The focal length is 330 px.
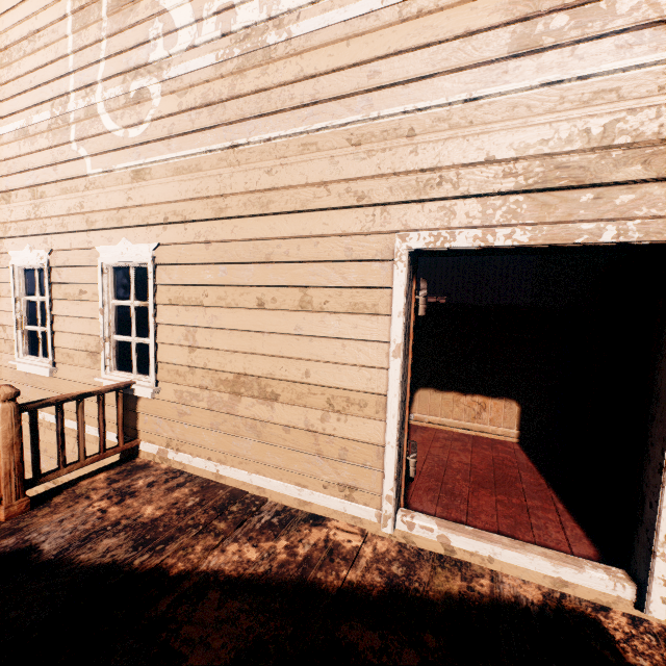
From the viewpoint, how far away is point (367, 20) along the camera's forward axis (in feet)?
8.27

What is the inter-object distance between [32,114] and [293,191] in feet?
13.8

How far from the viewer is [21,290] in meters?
4.85

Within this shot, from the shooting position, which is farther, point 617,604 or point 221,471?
point 221,471

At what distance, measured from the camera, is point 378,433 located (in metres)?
2.73

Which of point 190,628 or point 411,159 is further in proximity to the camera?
point 411,159

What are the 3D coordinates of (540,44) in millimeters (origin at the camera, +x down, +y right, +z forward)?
(-1817, 1307, 2096)

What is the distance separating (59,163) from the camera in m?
4.21

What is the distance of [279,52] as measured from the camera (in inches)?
112

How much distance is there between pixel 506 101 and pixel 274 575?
359cm

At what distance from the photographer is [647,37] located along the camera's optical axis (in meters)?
1.90

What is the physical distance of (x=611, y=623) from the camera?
6.73 ft

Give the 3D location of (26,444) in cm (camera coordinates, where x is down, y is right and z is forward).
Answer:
(169, -463, 503)

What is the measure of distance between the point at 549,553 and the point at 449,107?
10.6 feet

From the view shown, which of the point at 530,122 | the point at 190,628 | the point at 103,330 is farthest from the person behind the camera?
the point at 103,330

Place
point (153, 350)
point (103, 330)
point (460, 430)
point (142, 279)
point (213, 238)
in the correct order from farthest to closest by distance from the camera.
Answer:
point (142, 279), point (460, 430), point (103, 330), point (153, 350), point (213, 238)

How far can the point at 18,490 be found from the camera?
288 centimetres

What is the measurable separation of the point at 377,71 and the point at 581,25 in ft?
4.20

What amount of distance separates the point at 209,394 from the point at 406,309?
7.30ft

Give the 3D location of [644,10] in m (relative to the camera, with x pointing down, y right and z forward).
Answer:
(-1.83, 1.77, 1.89)

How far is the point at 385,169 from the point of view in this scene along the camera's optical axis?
2.54 metres

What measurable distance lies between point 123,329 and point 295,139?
13.7 feet

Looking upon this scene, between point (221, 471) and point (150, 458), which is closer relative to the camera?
point (221, 471)
